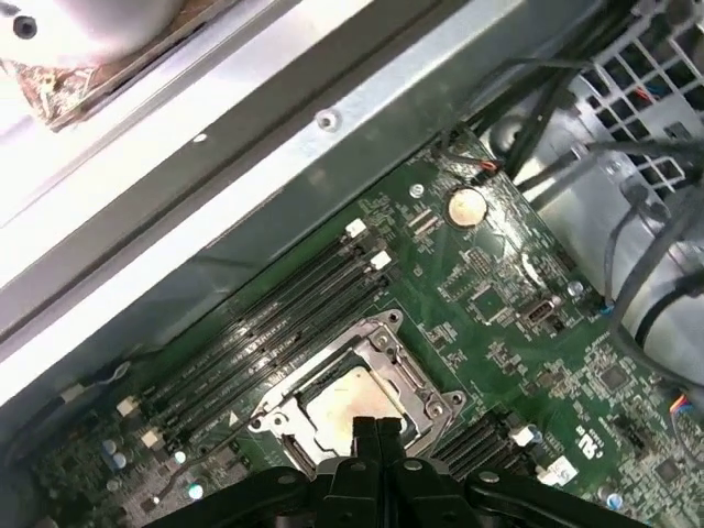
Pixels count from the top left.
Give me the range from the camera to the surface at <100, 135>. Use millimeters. 263 millimeters
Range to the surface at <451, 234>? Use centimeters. 23.6 centimeters
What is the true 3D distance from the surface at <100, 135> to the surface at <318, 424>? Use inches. 8.4 inches
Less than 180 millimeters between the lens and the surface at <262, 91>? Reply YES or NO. YES
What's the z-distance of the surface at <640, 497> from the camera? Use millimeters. 234 millimeters
